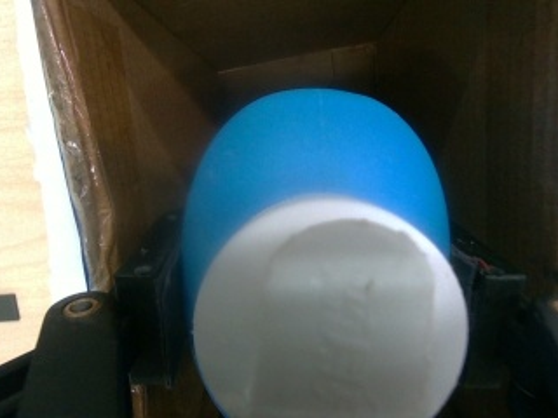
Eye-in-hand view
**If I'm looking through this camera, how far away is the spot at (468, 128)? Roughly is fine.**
About 11 centimetres.

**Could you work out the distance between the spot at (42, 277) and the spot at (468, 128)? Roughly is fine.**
About 30 centimetres.

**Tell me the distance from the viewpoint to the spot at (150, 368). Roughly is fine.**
About 7 centimetres.

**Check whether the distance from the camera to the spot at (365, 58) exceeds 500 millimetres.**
No.

